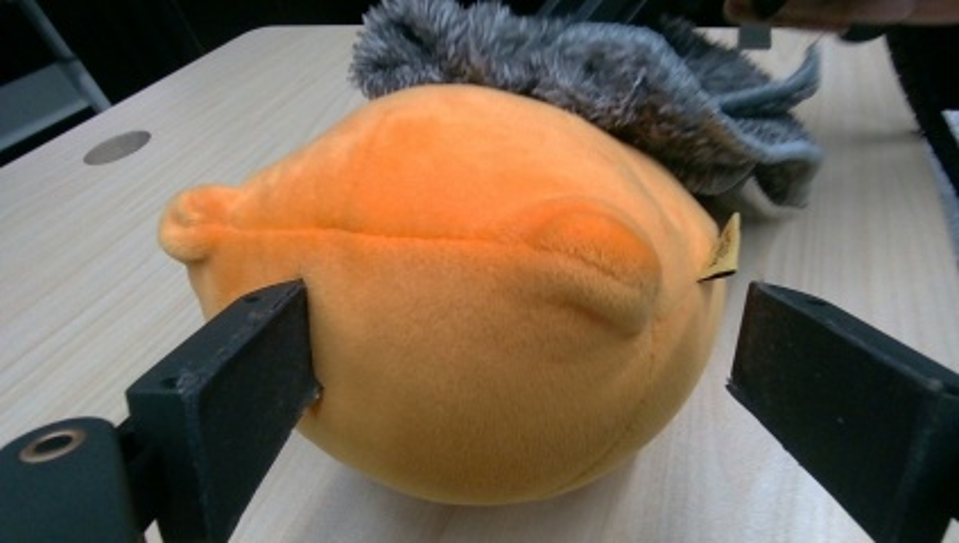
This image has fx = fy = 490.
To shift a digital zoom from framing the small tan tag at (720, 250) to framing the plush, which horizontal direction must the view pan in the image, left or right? left
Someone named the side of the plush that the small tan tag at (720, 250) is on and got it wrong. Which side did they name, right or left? left
